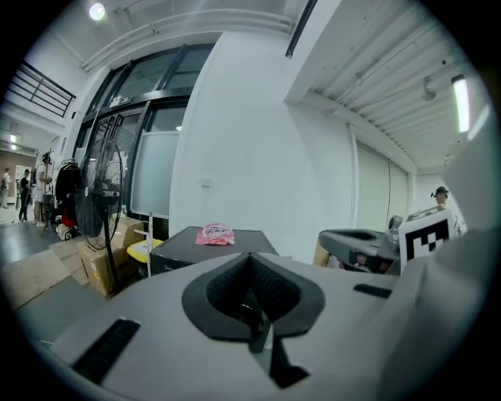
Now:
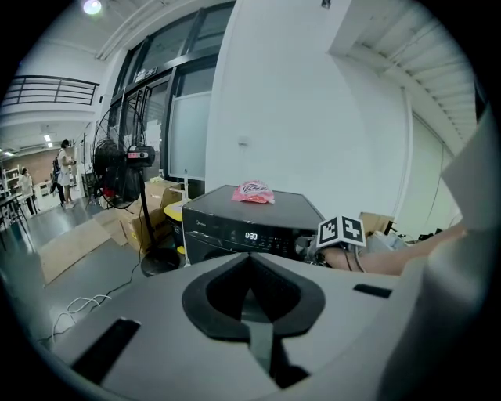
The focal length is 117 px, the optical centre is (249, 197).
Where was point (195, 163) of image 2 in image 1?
[159, 201]
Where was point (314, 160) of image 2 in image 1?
[270, 198]
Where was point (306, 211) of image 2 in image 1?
[262, 247]
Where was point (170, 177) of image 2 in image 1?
[132, 213]
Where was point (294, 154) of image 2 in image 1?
[252, 194]
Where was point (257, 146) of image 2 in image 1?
[219, 188]
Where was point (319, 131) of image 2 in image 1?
[273, 173]
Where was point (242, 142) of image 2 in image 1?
[205, 184]
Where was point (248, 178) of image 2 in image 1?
[210, 220]
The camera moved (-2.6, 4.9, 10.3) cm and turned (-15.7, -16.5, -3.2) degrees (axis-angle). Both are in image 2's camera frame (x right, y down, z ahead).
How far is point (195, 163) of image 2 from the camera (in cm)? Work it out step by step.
Match in image 1: (159, 201)
Lens distortion: too large to triangulate
Estimated depth ≈ 157.8 cm
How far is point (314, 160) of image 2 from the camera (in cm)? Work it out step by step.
Match in image 1: (270, 198)
Lens distortion: too large to triangulate
Estimated depth ≈ 96.7 cm
